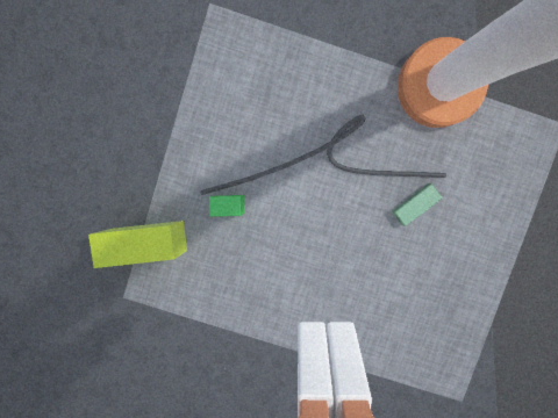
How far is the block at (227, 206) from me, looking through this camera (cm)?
Somewhere near 34.4 cm.
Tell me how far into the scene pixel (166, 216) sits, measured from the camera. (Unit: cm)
Approximately 37.7 cm.
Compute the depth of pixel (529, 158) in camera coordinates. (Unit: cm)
36.1 cm.
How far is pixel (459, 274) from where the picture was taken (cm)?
About 37.3 cm from the camera.
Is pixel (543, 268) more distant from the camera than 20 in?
yes
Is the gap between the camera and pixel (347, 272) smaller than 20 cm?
no
